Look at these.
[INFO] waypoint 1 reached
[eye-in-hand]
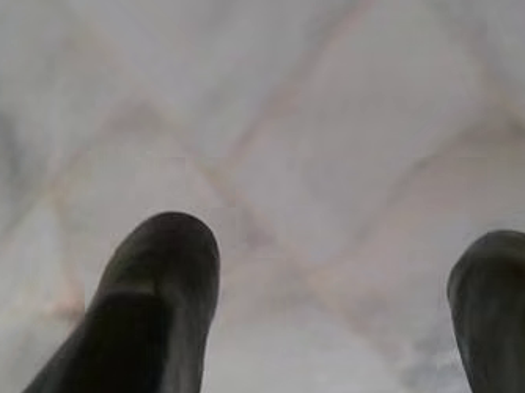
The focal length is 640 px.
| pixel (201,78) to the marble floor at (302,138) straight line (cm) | 11 |
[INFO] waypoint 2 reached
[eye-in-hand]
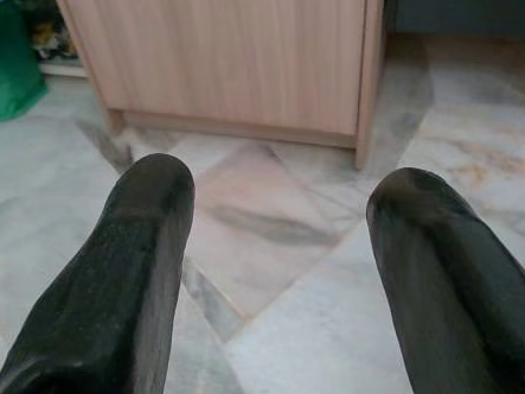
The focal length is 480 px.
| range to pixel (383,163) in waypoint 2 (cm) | 96 |
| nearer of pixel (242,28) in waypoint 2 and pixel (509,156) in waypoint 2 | pixel (242,28) in waypoint 2 |
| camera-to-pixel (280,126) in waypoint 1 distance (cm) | 61 |
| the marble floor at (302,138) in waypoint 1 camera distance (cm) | 60 |
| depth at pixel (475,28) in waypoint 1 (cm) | 56 |
